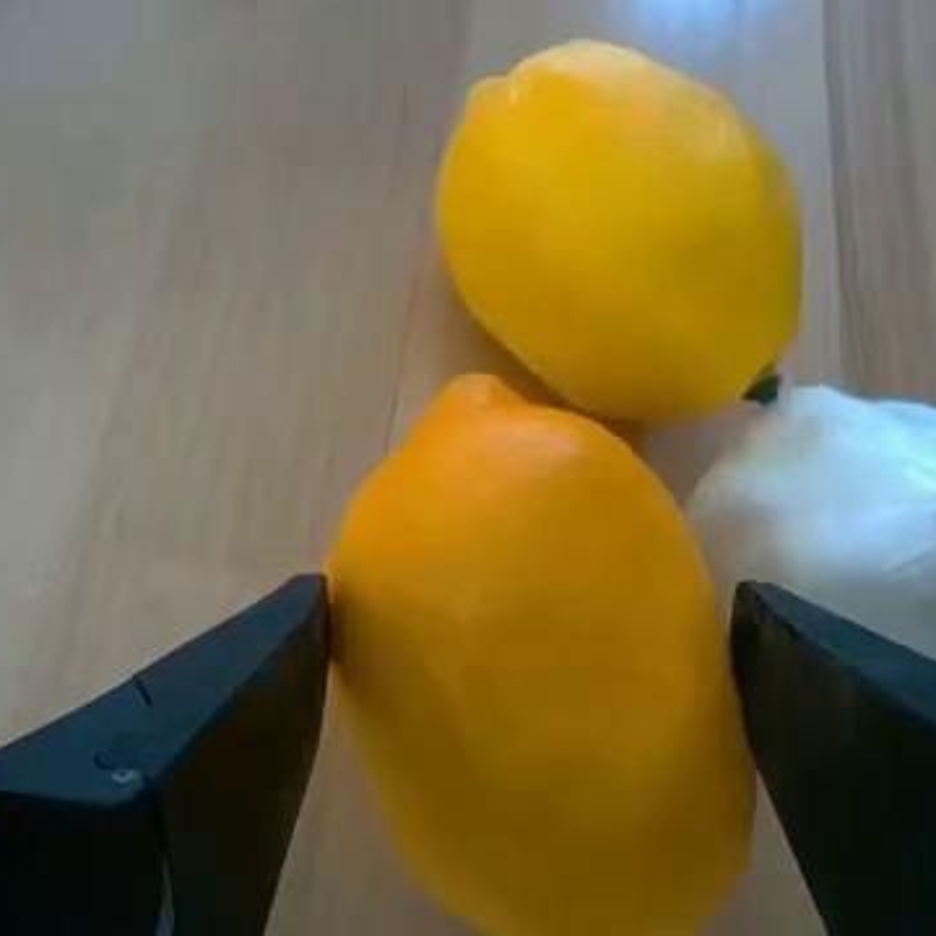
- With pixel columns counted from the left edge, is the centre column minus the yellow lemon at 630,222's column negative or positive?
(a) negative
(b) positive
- a
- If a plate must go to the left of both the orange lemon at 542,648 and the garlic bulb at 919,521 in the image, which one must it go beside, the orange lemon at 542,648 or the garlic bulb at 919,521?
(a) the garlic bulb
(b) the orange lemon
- b
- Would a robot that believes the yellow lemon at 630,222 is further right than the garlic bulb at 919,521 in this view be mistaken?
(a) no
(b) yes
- b
